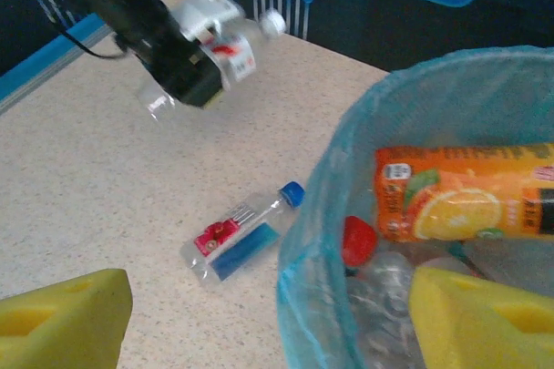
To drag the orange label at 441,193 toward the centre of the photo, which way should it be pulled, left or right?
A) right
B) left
B
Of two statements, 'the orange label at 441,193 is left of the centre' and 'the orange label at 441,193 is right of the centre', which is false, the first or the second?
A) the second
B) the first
B
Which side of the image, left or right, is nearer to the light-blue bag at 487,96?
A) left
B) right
B
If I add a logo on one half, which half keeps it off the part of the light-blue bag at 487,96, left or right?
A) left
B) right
A
